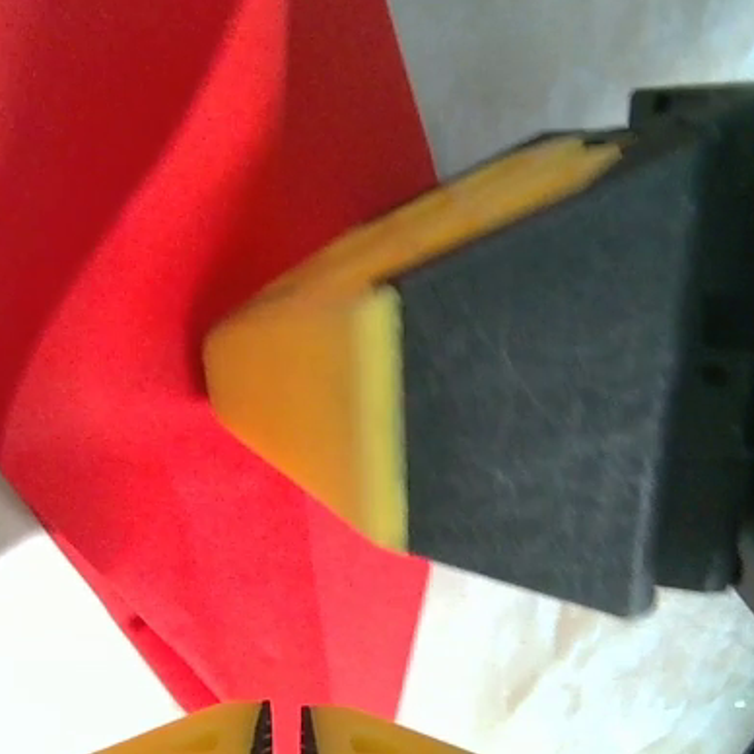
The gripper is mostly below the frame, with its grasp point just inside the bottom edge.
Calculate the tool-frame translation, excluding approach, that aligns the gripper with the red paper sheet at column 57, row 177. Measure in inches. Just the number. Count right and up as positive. [-1.3, 2.4]
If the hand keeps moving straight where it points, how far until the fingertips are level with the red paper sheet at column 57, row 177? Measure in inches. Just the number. 1.6
